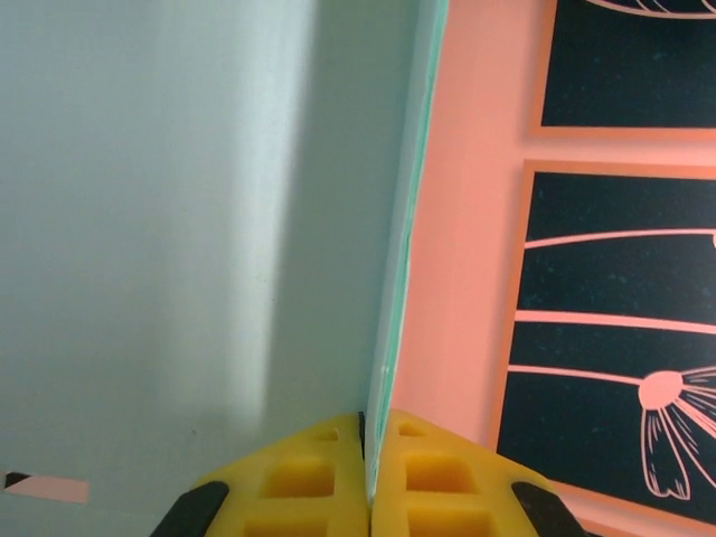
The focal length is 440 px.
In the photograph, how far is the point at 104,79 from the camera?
0.347 feet

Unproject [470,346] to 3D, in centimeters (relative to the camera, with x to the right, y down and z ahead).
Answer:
(11.9, 7.7, 46.6)

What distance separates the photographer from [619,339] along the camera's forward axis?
0.416 m

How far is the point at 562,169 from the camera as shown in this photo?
1.383 feet

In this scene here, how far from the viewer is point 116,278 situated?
0.362 feet

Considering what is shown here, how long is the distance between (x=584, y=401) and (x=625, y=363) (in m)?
0.054

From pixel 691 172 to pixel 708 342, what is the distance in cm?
15.2

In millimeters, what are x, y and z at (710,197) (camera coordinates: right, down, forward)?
(308, -66, 382)

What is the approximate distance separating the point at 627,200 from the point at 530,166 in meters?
0.092

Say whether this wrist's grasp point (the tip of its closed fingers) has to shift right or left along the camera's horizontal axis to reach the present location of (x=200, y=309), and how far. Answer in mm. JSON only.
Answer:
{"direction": "left", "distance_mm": 41}

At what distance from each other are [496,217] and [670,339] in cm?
19.3

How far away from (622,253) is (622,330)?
73 mm

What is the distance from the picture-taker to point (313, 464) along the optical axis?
70mm

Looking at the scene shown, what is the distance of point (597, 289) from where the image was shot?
0.419 meters

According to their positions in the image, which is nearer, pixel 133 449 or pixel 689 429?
pixel 133 449

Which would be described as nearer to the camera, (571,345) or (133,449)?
(133,449)

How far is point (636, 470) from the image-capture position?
1.380 feet

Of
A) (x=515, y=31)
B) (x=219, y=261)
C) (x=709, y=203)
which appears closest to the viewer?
(x=219, y=261)

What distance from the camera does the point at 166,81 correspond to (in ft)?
0.341

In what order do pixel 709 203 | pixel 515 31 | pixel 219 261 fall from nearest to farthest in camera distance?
pixel 219 261
pixel 709 203
pixel 515 31

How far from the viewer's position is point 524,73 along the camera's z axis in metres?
0.426

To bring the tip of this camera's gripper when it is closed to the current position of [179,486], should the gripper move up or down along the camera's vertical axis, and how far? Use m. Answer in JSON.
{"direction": "down", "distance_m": 0.021}

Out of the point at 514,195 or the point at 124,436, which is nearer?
the point at 124,436

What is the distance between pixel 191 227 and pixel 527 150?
15.72 inches

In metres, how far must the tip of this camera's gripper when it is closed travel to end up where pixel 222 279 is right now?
0.050

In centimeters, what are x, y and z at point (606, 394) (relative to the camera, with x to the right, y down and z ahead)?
(24.1, 11.7, 42.4)

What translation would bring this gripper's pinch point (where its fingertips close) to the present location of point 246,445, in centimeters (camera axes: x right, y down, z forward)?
(-3.0, 0.8, 1.6)
